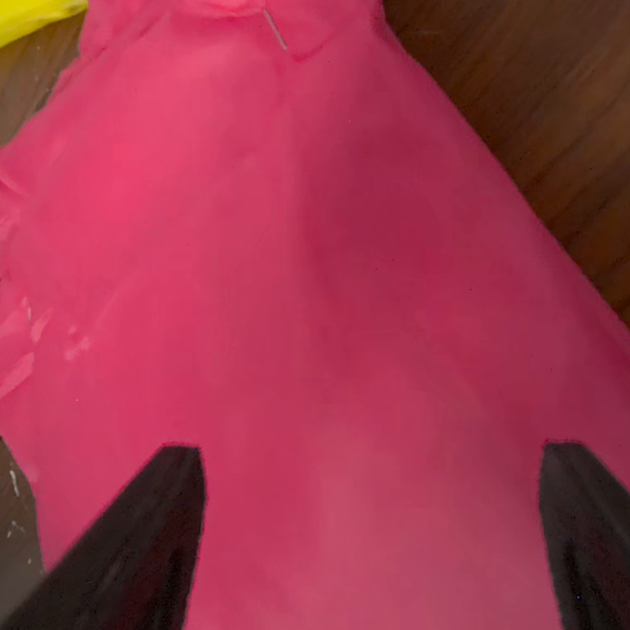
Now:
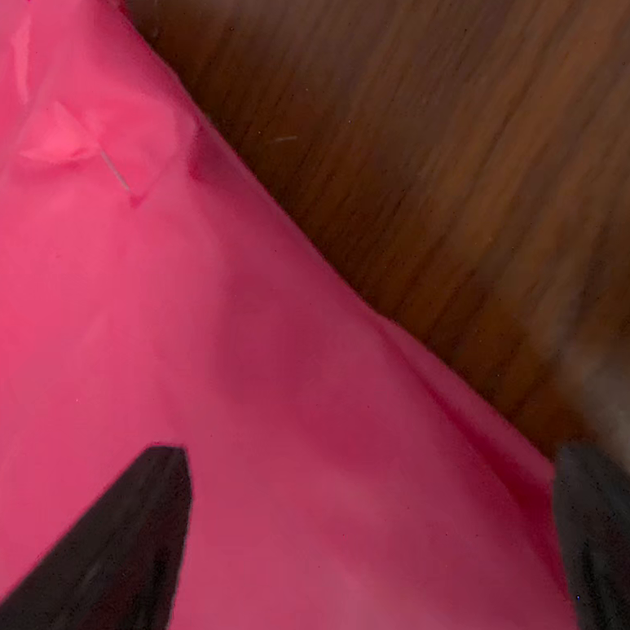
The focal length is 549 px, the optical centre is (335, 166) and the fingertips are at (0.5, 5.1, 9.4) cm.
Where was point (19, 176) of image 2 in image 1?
[176, 24]
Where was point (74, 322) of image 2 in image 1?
[206, 170]
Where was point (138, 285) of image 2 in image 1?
[285, 137]
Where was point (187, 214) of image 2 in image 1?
[357, 73]
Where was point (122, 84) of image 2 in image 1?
out of view
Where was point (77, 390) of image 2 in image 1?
[198, 233]
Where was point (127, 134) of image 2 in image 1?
out of view
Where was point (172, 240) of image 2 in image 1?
[335, 96]
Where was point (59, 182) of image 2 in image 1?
[216, 35]
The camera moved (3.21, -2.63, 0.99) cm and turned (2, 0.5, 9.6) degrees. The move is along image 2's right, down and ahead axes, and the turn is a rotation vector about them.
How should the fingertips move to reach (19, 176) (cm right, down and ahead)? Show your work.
Match in image 1: (176, 24)
Lens distortion: small
Corrected for the turn = (176, 24) rotated by (-2, -0.5, -9.6) degrees = (152, 72)
Shift in x = 152 - 19 = 133 px
Pixels from centre = 152 - 335 = -183 px
Depth = (focal length · move right - pixels from centre · move ahead) / shift = (549 · 3.21 - (-183) · 0.99) / 133 = (1762.29 - (-181.17)) / 133 = 1943.46 / 133 = 14.6 cm
Right of the camera = (x - centre x) · depth / focal length = (19 - 335) · 14.6 / 549 = -8.4 cm
Down from the camera = (y - centre y) · depth / focal length = (176 - 166) · 14.6 / 549 = 0.3 cm
Offset = (right, down, depth) - fingertips = (-8.4, 0.3, 14.6) - (0.5, 5.1, 9.4) = (-8.9, -4.8, 5.2) cm
Is that point where the fingertips would close? no
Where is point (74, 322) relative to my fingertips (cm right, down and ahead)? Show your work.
Match in image 1: (206, 170)
Lens distortion: small
Corrected for the turn = (206, 170) rotated by (-2, -0.5, -9.6) degrees = (205, 211)
Shift in x = 205 - 74 = 131 px
Pixels from centre = 205 - 335 = -130 px
Depth = (focal length · move right - pixels from centre · move ahead) / shift = (549 · 3.21 - (-130) · 0.99) / 131 = (1762.29 - (-128.7)) / 131 = 1890.99 / 131 = 14.4 cm
Right of the camera ≈ -6.9 cm
Down from the camera ≈ 3.8 cm
Offset = (right, down, depth) - fingertips = (-6.9, 3.8, 14.4) - (0.5, 5.1, 9.4) = (-7.4, -1.3, 5.0) cm
Is that point where the fingertips would close? no
